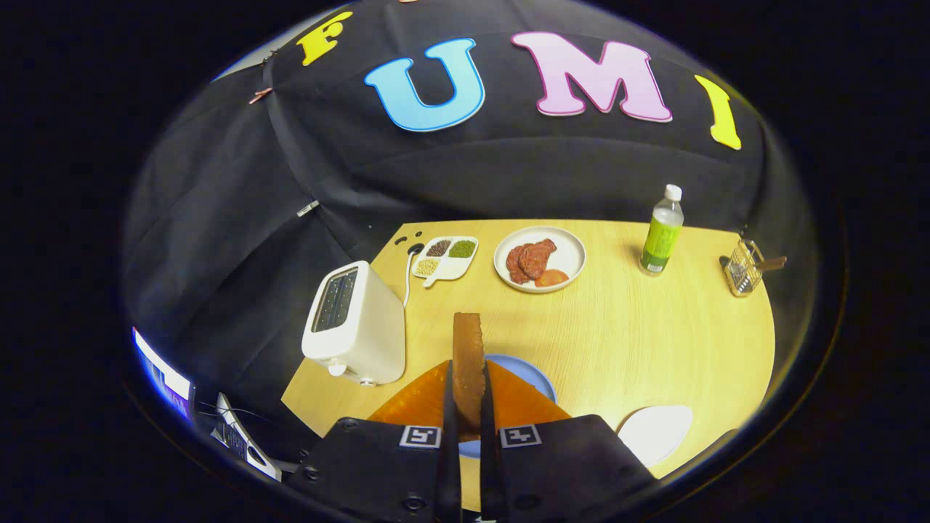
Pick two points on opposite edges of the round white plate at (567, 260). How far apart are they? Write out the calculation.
Actual span ≈ 20.7 cm
Opposite edges: (493, 259), (585, 259)
Span in the image = 585 − 493 = 92 px
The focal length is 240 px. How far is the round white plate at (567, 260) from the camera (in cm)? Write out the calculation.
Distance = focal length × actual span / span in the image = 240 × 20.7 / 92 = 54.0 cm
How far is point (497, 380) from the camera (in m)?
0.114
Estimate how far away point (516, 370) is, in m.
0.337
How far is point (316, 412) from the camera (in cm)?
35.1
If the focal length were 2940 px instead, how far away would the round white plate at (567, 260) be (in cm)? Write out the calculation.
Distance = focal length × actual span / span in the image = 2940 × 20.7 / 92 = 661.5 cm
